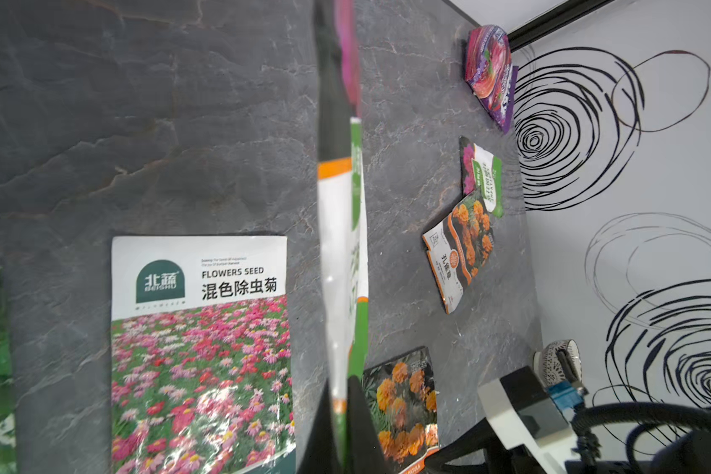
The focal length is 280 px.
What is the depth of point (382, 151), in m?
0.320
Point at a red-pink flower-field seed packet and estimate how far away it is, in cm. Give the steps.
Location: (202, 382)
Opposite edges: (111, 355), (290, 354)
Apparent size = √((290 - 111)² + (355 - 354)²) = 179 px
Physical size ≈ 11.1 cm
Distance = focal length · physical size / apparent size = 280 · 11.1 / 179 = 17.4 cm
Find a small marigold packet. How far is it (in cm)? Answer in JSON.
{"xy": [459, 242], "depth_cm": 40.5}
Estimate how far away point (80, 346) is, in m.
0.147
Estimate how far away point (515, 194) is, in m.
0.580
